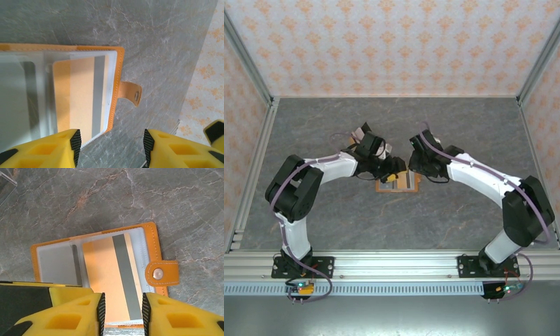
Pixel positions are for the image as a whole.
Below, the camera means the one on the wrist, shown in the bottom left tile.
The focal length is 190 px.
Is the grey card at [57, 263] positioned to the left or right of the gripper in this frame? Left, that's it.
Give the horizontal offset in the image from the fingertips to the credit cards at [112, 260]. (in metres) Just about 0.012 m to the left.
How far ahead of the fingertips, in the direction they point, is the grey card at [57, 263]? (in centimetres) Close to 11.0 cm.
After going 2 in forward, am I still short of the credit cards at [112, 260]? yes
